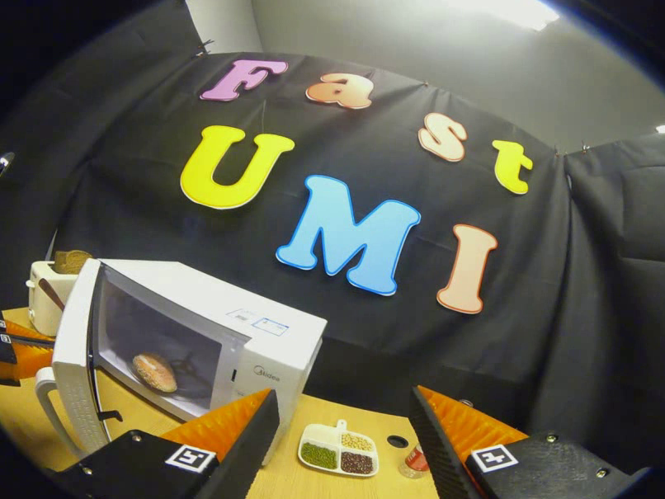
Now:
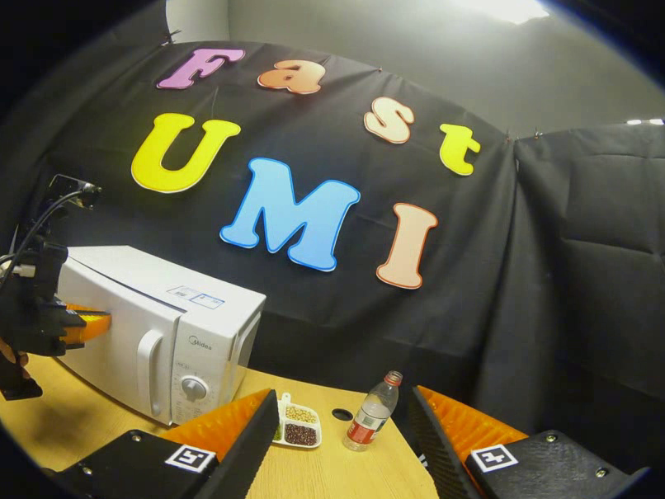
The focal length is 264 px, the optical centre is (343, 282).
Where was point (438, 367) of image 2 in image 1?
[495, 393]
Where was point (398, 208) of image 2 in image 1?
[457, 229]
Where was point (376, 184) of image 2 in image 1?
[435, 204]
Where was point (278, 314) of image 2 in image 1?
[338, 340]
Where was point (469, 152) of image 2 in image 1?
[522, 169]
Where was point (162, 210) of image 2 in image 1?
[214, 227]
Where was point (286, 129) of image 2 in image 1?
[340, 145]
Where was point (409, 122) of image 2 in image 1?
[462, 139]
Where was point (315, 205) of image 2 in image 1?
[375, 226]
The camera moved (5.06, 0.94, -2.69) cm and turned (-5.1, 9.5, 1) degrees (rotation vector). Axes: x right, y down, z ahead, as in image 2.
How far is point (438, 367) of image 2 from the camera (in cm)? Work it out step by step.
Same point in image 1: (495, 393)
Lens distortion: too large to triangulate
Depth: about 84.1 cm
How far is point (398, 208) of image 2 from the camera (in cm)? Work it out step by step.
Same point in image 1: (457, 229)
Lens distortion: too large to triangulate
Depth: about 80.3 cm
